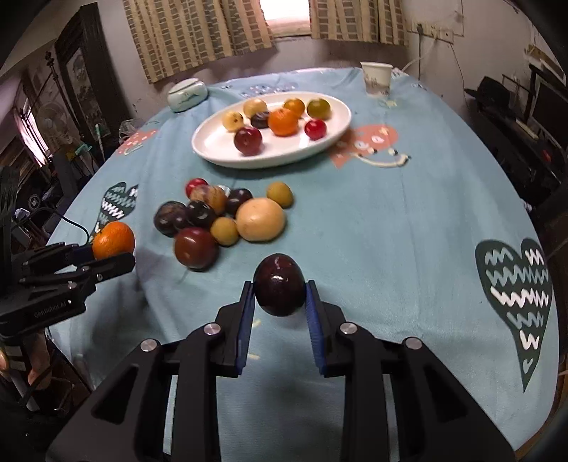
How far is the surface at x=175, y=68 to the surface at x=424, y=355?
1) 144.2 in 2) 92.9 in 3) 59.8 in 4) 224.0 in
3
How far away from the viewer does the surface at x=244, y=394 sit?
1) 37.9 in 2) 9.6 in 3) 4.8 in 4) 19.1 in
3
Estimate the camera's range to the surface at x=237, y=278.
1) 3.8 in 2) 7.3 in
2
Estimate how far from the lens the surface at x=289, y=305 is.
1) 2.5 in 2) 4.5 in 3) 0.7 in 4) 1.3 in
2
Can you see whether the surface at x=424, y=355 or the surface at x=183, y=170 is farther from the camera?
1) the surface at x=424, y=355 2) the surface at x=183, y=170
2
What's nearer the camera in this picture, the surface at x=175, y=68 or the surface at x=231, y=279?
1) the surface at x=175, y=68 2) the surface at x=231, y=279
2
Tell me the distance between the surface at x=183, y=170 and the surface at x=289, y=305.
1) 11.8 in 2) 23.9 in 3) 48.4 in
1
